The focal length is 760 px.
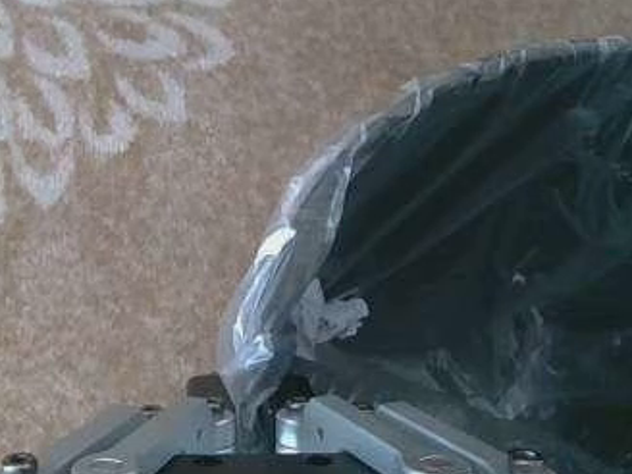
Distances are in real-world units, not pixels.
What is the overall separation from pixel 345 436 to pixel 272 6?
17.14 inches

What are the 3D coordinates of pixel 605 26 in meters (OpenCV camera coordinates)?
(0.215, -0.159, 0.600)

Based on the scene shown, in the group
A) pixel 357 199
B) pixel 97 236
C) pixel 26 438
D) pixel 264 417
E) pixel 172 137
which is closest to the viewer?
pixel 264 417

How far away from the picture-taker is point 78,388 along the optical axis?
0.421 m

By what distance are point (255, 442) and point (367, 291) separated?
0.087m

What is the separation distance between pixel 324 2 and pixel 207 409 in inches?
17.17

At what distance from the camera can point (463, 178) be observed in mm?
238

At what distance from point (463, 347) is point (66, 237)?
0.860ft

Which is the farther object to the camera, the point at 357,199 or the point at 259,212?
the point at 259,212

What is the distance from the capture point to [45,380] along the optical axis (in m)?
0.418

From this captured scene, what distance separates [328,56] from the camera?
1.749 feet

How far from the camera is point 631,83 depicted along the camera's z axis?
0.232 metres

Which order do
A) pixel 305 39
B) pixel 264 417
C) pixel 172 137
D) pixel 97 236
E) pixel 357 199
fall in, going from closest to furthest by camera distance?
pixel 264 417 → pixel 357 199 → pixel 97 236 → pixel 172 137 → pixel 305 39

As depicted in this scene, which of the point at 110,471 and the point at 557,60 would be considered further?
the point at 557,60

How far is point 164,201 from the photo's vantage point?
0.470 metres

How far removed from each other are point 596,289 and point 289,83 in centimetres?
29.4

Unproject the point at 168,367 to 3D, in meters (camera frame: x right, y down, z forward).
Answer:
(-0.086, 0.076, 0.438)

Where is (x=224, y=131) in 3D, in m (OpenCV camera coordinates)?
(-0.061, -0.069, 0.495)

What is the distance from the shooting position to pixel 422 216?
242mm

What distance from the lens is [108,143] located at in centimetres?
47.3

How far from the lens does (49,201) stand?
451 millimetres

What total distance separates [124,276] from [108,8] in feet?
0.630
